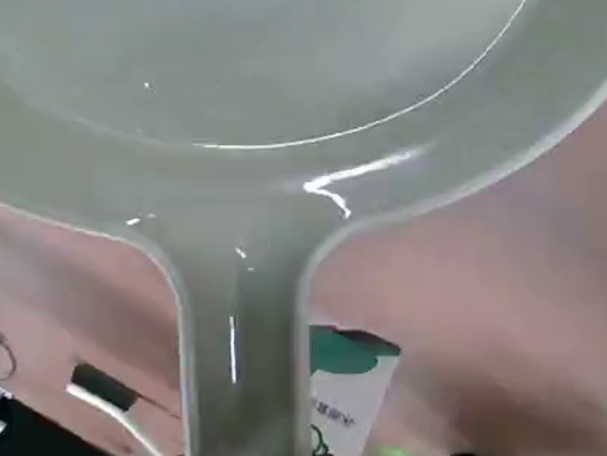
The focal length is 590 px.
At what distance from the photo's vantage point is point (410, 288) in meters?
0.629

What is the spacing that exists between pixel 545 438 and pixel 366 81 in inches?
27.17

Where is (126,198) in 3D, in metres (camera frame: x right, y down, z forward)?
(-0.044, -0.007, 0.147)

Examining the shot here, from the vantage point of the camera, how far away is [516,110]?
14.6 centimetres

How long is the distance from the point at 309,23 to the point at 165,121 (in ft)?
0.167

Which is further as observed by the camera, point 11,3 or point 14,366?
point 14,366

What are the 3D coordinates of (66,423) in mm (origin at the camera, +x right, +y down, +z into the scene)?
(-716, 589, 1731)

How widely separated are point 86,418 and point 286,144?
1.643 meters

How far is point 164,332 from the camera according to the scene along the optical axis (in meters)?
0.966

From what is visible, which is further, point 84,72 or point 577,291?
point 577,291

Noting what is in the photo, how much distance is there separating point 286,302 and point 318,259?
0.040 ft

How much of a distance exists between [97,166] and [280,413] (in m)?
0.082

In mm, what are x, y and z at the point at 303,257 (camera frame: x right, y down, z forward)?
(0, 7, 132)

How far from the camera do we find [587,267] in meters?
0.510

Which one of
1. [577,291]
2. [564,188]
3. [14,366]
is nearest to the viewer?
[564,188]

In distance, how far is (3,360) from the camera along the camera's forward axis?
60.13 inches

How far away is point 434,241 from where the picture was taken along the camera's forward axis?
565 mm

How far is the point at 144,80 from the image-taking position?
0.178m

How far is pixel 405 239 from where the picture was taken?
579 mm

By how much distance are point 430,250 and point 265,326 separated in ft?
1.530

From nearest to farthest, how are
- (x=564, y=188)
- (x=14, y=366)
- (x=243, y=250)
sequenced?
1. (x=243, y=250)
2. (x=564, y=188)
3. (x=14, y=366)

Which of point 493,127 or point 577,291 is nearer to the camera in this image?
point 493,127

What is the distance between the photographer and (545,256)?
52.1 cm
